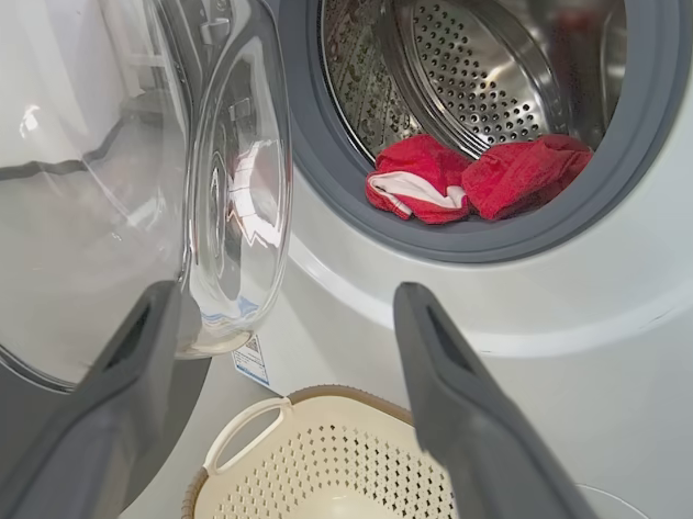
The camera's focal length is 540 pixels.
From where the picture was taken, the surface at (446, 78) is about 0.753 meters away.
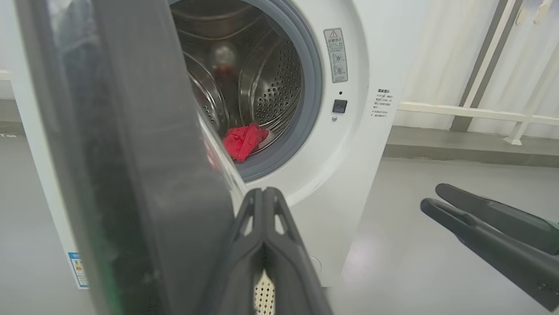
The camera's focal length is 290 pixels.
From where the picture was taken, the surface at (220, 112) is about 0.825 meters away.
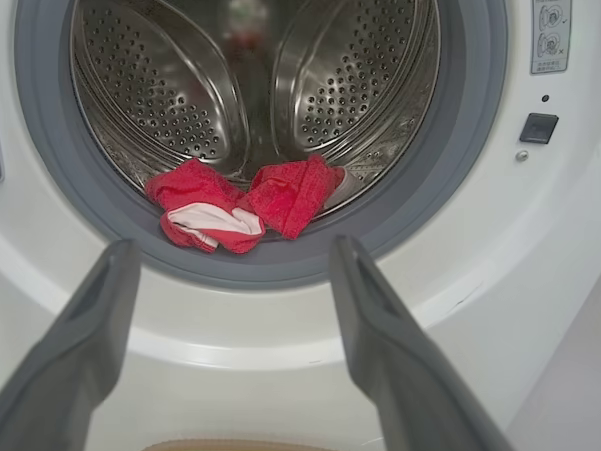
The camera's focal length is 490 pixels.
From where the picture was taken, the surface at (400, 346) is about 0.079 meters away.
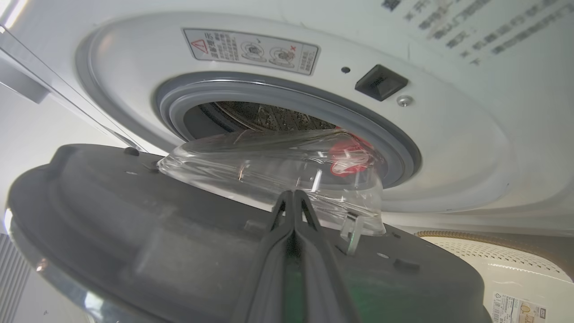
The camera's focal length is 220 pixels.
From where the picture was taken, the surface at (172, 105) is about 0.232 meters away.
